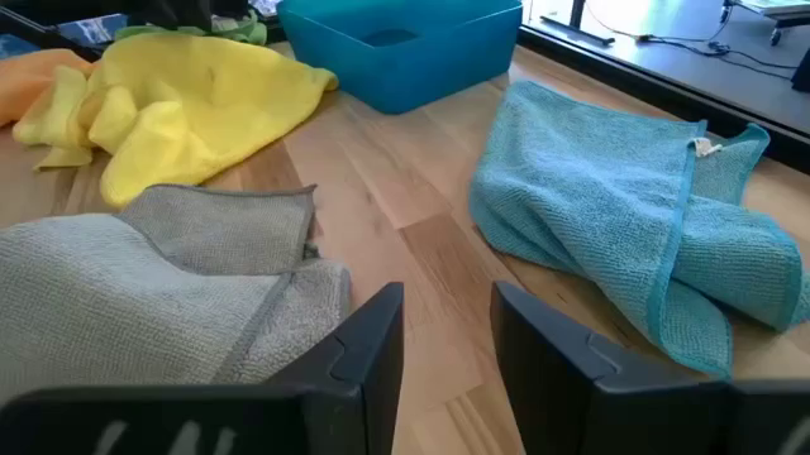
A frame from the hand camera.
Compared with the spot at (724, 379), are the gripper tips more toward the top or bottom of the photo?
Top
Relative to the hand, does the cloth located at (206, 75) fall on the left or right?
Left
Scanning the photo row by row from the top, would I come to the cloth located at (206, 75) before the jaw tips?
Yes
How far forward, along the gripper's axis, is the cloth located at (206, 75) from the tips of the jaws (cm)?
36.1 cm
